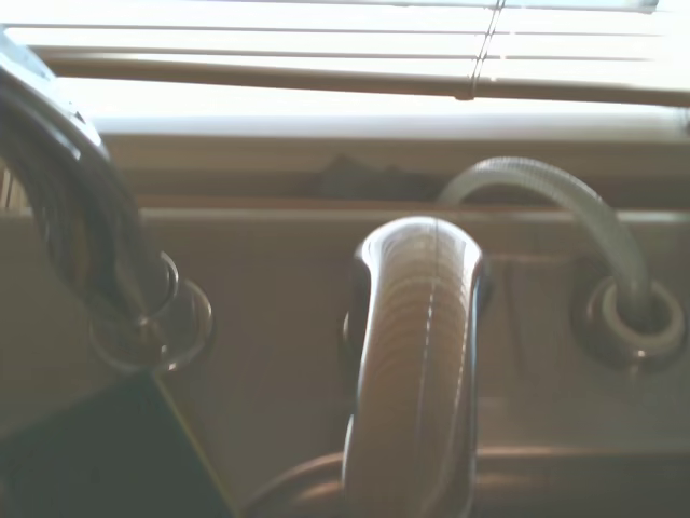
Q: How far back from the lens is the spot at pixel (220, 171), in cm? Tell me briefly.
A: The spot at pixel (220, 171) has a depth from the camera of 44.8 cm.
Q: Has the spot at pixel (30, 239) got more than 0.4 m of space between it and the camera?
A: no
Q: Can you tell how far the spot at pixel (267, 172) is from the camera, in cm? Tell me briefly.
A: Along the camera's viewing axis, the spot at pixel (267, 172) is 45.2 cm out.
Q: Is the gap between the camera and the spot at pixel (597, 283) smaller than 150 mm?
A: no
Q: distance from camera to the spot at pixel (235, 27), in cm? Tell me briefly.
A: From the viewpoint of this photo, the spot at pixel (235, 27) is 43.0 cm away.
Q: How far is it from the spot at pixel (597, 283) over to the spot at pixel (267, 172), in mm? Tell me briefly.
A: The distance from the spot at pixel (597, 283) to the spot at pixel (267, 172) is 242 mm.
